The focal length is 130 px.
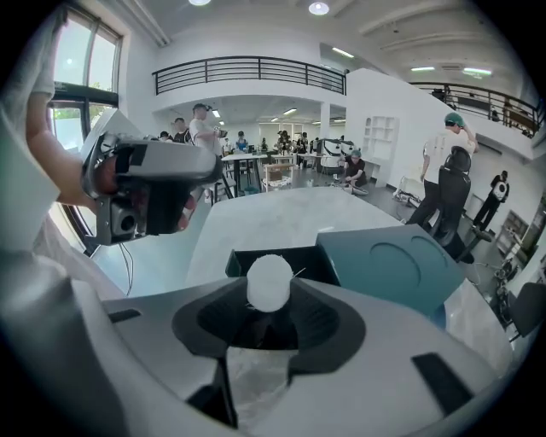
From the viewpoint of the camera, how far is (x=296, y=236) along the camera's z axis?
0.342 meters

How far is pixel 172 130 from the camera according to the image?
3.454 meters

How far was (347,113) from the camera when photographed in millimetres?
3256

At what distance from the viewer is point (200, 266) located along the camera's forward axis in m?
0.255

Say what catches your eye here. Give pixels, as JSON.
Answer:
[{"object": "open black box", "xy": [317, 263]}, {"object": "square teal lid", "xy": [393, 266]}]

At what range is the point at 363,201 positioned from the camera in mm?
506

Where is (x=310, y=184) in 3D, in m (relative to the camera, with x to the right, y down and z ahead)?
(0.922, -0.720, 2.945)

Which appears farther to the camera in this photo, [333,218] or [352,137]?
[352,137]

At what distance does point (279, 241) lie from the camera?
1.071ft

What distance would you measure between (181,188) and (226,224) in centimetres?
29.0

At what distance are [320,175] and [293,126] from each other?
7.808ft

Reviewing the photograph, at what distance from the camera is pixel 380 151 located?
2.673m

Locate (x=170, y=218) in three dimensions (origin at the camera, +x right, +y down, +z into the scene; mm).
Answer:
(-115, 4, 124)

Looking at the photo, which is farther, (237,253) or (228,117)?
(228,117)

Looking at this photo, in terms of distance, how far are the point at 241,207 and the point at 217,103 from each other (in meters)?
4.560

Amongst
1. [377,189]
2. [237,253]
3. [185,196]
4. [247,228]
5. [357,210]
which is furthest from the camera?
[377,189]

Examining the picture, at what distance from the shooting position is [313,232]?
1.157 ft

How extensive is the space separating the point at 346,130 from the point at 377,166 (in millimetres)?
1668
